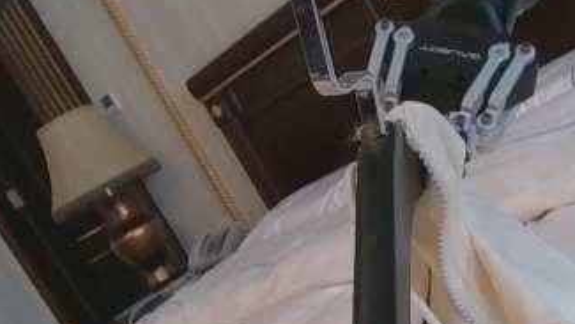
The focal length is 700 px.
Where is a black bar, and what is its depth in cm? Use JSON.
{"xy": [388, 165], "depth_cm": 27.1}
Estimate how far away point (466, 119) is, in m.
0.36
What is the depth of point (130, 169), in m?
2.50
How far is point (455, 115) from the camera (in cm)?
37.0
